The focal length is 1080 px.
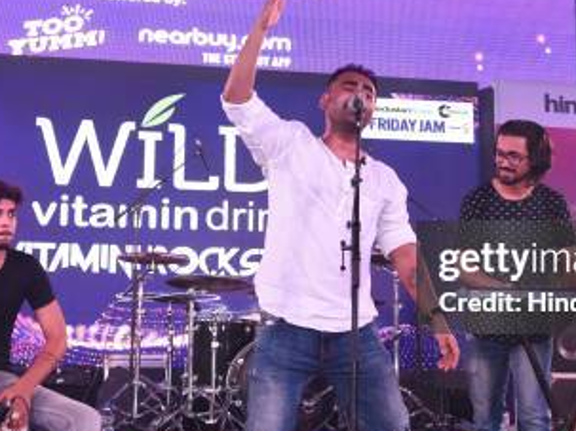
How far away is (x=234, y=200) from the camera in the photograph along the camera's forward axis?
26.2ft

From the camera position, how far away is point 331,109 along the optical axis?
377cm

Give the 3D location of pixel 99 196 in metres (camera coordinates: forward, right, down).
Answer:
(7.80, -1.35, -0.14)

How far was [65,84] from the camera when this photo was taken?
789cm

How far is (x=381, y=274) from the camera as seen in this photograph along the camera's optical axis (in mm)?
7712

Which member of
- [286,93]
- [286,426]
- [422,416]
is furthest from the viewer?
[286,93]

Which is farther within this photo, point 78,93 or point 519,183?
point 78,93

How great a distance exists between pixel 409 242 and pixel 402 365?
12.7ft

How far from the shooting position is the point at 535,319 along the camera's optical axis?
376 centimetres

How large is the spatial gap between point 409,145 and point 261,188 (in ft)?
3.92

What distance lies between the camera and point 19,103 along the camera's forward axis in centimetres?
782

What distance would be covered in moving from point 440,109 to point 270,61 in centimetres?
136

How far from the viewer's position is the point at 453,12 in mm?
8497

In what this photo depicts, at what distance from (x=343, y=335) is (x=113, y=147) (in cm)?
456

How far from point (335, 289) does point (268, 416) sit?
1.54 ft

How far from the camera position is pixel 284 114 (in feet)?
26.5

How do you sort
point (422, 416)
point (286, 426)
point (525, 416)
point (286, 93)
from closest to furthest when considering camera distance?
point (286, 426) → point (525, 416) → point (422, 416) → point (286, 93)

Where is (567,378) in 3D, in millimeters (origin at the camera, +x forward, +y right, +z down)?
(6114, 1576, 920)

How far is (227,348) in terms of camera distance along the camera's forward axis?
7149 mm

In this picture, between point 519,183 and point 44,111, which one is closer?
point 519,183

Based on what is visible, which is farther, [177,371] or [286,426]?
[177,371]

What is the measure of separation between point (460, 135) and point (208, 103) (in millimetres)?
1975

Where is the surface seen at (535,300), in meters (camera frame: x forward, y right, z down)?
(3.73, 0.85, 0.29)
